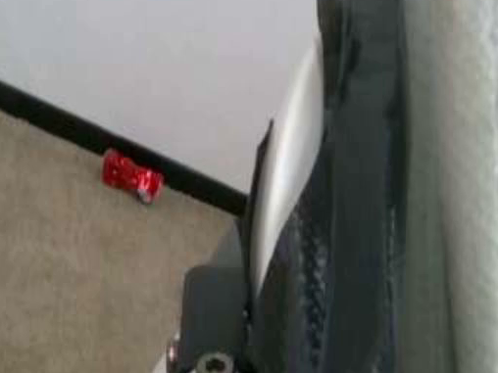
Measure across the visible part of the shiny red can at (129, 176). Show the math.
Real size ≈ 13.0 cm
Edges: (103, 163), (159, 191)
Size in pixels = √((159 − 103)² + (191 − 163)²) = 63 px
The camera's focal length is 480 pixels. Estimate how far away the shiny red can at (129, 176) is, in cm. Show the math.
Depth = focal length × real size / size in pixels = 480 × 13.0 / 63 = 99.0 cm
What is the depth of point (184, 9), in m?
0.975
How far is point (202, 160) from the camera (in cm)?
114.4
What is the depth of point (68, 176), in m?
1.027
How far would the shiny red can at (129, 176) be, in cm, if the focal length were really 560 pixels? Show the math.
Depth = focal length × real size / size in pixels = 560 × 13.0 / 63 = 115.6 cm
